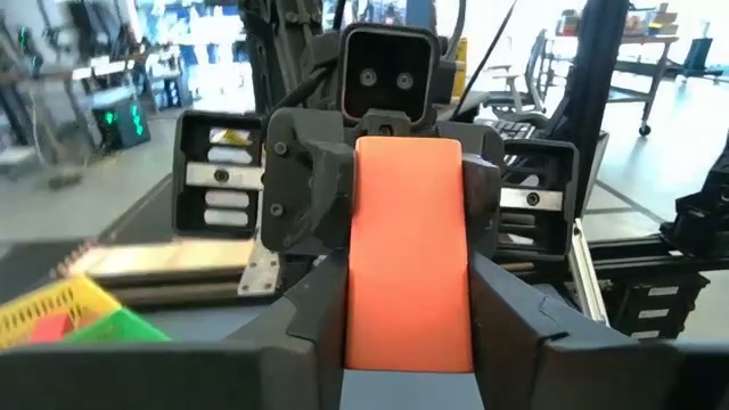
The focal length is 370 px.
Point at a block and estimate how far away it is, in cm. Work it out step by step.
Pixel: (408, 256)
Endpoints: (409, 370), (415, 138)
Apparent size = √((415 - 409)² + (370 - 138)²) = 232 px
Physical size ≈ 5.8 cm
Distance = focal length · physical size / apparent size = 370 · 5.8 / 232 = 9.2 cm
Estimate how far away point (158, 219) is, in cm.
261.2
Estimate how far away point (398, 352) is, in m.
0.084
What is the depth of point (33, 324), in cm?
43.4
